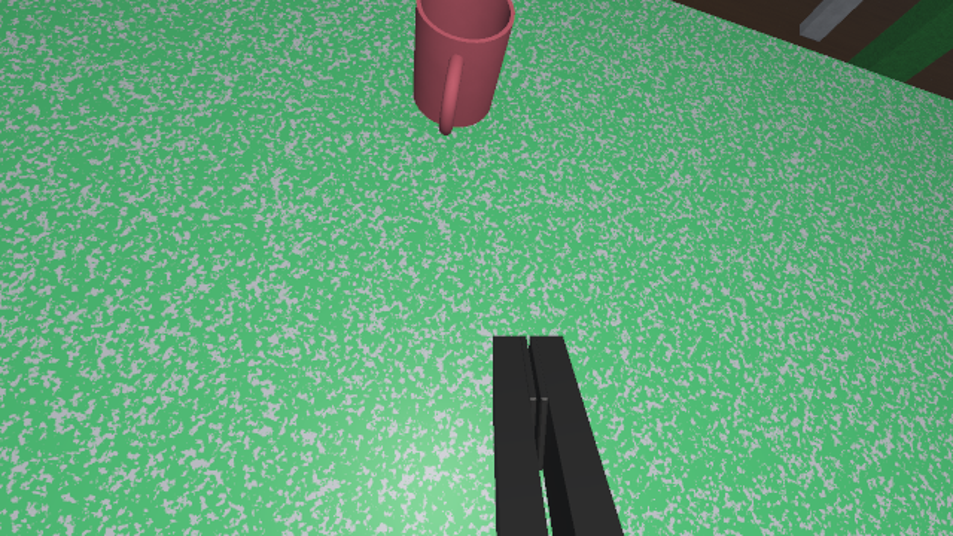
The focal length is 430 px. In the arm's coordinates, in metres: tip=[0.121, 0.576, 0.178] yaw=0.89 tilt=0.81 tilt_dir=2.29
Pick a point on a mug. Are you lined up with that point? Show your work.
Mug: at (459, 55)
Where the gripper would land if lowered vertically: (448, 412)
Gap right in the image ≈ -0.006 m (measured parallel to the ground, though from here the point appears right of the landing spot)
Gap up in the image ≈ 0.222 m
Image right, in the arm's axes = (cos(yaw), sin(yaw)) = (cos(0.89), sin(0.89)) = (0.629, 0.777)
Image up, in the arm's axes = (-sin(yaw), cos(yaw)) = (-0.777, 0.629)
Move = gap right × image right + gap up × image up = -0.006 × (0.629, 0.777) + 0.222 × (-0.777, 0.629) = (-0.176, 0.135) m
Goal = tip + move = (0.121, 0.576) + (-0.176, 0.135) = (-0.055, 0.711) m
Distance to move = √((-0.176)² + 0.135²) = 0.222 m
Lined up (within 0.02 m)? 0.222 ≥ 0.02, so no
